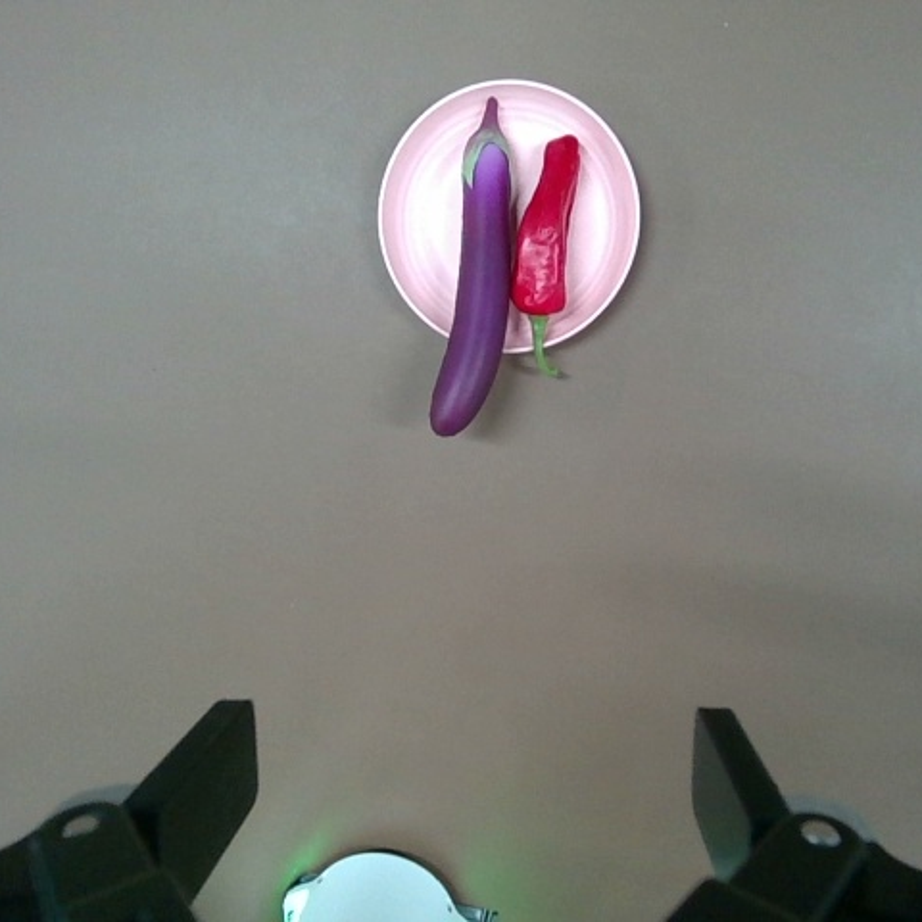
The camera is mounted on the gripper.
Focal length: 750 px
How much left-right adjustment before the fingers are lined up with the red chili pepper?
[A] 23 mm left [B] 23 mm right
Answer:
B
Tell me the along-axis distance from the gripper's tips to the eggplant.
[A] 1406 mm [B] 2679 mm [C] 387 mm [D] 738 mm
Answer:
C
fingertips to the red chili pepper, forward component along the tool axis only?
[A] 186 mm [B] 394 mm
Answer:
B
